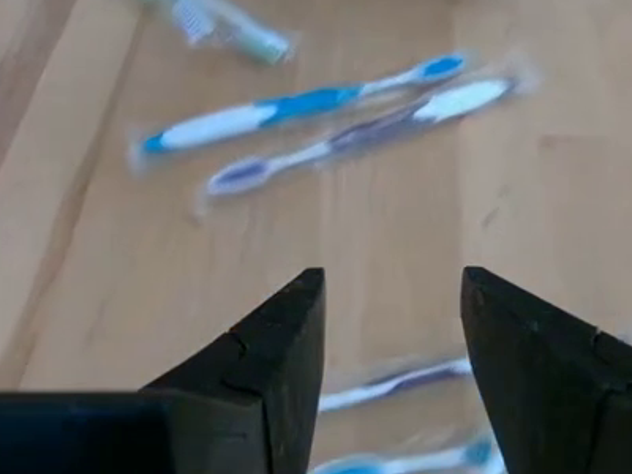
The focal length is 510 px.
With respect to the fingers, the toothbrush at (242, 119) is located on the left.
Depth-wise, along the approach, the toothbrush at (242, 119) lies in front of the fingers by 171 millimetres.
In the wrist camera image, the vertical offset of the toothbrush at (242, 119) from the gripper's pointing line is 1 millimetre up.
